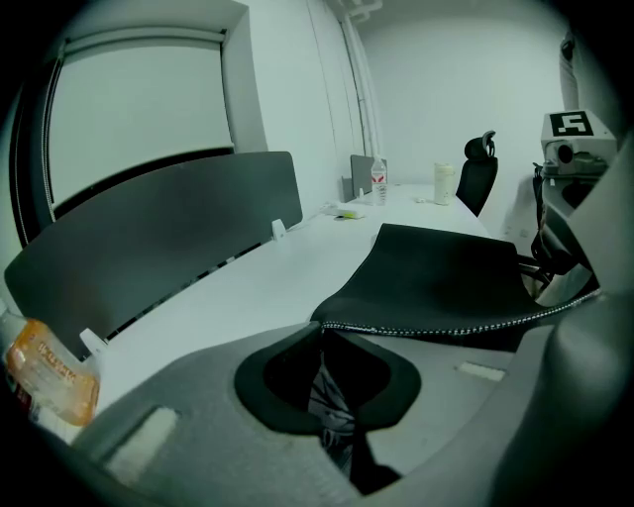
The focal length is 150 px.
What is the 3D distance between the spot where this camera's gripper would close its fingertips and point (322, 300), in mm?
102

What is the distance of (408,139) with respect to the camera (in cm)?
109.2

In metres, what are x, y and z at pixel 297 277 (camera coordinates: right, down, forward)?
(-0.036, 0.049, 0.266)

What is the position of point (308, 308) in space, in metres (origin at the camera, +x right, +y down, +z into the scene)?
(-0.013, 0.081, 0.201)

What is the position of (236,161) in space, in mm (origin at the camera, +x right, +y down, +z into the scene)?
(-191, -209, 296)

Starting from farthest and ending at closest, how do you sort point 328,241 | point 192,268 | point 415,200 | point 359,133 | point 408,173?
point 408,173 > point 359,133 > point 415,200 > point 328,241 > point 192,268

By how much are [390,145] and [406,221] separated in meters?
1.284

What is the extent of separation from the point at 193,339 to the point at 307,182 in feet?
2.134

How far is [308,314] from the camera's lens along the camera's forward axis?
0.191 metres

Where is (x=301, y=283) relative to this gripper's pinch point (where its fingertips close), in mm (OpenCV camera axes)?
(-35, 3, 140)

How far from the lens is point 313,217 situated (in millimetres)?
601

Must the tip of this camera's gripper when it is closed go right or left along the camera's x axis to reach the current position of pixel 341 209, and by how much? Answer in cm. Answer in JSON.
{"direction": "right", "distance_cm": 8.0}

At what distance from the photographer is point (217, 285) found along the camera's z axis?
0.891 feet

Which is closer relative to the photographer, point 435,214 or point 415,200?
point 435,214

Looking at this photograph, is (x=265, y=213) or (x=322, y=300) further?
(x=265, y=213)

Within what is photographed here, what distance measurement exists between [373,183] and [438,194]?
0.307 m

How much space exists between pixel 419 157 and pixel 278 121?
1.372 metres

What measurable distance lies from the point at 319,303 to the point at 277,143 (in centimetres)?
54.0

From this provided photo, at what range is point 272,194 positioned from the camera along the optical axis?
1.313ft

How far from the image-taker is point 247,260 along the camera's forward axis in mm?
348

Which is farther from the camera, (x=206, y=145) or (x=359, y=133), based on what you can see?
(x=359, y=133)

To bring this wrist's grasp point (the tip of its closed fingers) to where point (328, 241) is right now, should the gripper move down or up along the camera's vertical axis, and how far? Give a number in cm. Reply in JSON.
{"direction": "up", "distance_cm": 7.8}

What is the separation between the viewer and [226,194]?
298 mm

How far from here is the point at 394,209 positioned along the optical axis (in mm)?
564

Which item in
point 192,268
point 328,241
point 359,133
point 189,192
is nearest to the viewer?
point 189,192

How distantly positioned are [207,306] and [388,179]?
66.89 inches

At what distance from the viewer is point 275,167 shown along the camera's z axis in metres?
0.387
